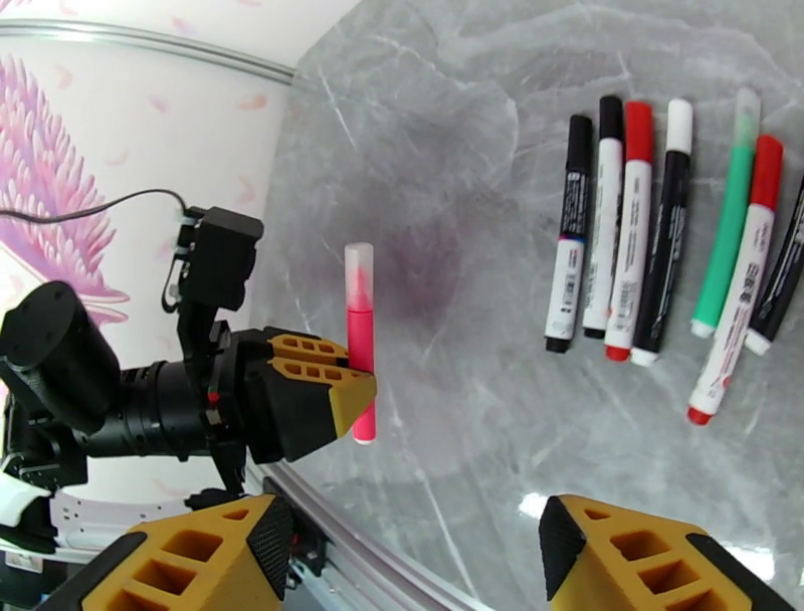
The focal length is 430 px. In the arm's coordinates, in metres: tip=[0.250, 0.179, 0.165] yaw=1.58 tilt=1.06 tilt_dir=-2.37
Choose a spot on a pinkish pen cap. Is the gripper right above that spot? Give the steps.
Pinkish pen cap: at (358, 255)
Spot straight below the gripper: (653, 440)
Gap right in the picture ≈ -0.114 m
Gap up in the picture ≈ 0.105 m
Picture right, in the arm's axes = (cos(yaw), sin(yaw)) = (cos(1.58), sin(1.58)) = (-0.009, 1.000)
Picture up, in the arm's axes = (-sin(yaw), cos(yaw)) = (-1.000, -0.009)
Move = gap right · picture right + gap up · picture up = -0.114 · (-0.009, 1.000) + 0.105 · (-1.000, -0.009) = (-0.104, -0.115) m
Goal = tip + move = (0.250, 0.179) + (-0.104, -0.115) = (0.146, 0.064) m
Distance to move = √((-0.104)² + (-0.115)²) = 0.155 m
Lined up (within 0.02 m)? 0.155 ≥ 0.02, so no
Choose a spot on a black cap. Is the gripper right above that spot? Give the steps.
Black cap: at (609, 103)
Spot straight below the gripper: (653, 440)
Gap right in the picture ≈ 0.008 m, ignoring height (the point only appears left of the landing spot because of the viewpoint)
Gap up in the picture ≈ 0.191 m
Picture right, in the arm's axes = (cos(yaw), sin(yaw)) = (cos(1.58), sin(1.58)) = (-0.009, 1.000)
Picture up, in the arm's axes = (-sin(yaw), cos(yaw)) = (-1.000, -0.009)
Move = gap right · picture right + gap up · picture up = 0.008 · (-0.009, 1.000) + 0.191 · (-1.000, -0.009) = (-0.191, 0.006) m
Goal = tip + move = (0.250, 0.179) + (-0.191, 0.006) = (0.059, 0.185) m
Distance to move = √((-0.191)² + 0.006²) = 0.191 m
Lined up (within 0.02 m)? 0.191 ≥ 0.02, so no
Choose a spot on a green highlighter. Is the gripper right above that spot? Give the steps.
Green highlighter: at (747, 120)
Spot straight below the gripper: (653, 440)
Gap right in the picture ≈ 0.087 m
Gap up in the picture ≈ 0.151 m
Picture right, in the arm's axes = (cos(yaw), sin(yaw)) = (cos(1.58), sin(1.58)) = (-0.009, 1.000)
Picture up, in the arm's axes = (-sin(yaw), cos(yaw)) = (-1.000, -0.009)
Move = gap right · picture right + gap up · picture up = 0.087 · (-0.009, 1.000) + 0.151 · (-1.000, -0.009) = (-0.152, 0.086) m
Goal = tip + move = (0.250, 0.179) + (-0.152, 0.086) = (0.098, 0.265) m
Distance to move = √((-0.152)² + 0.086²) = 0.175 m
Lined up (within 0.02 m)? 0.175 ≥ 0.02, so no
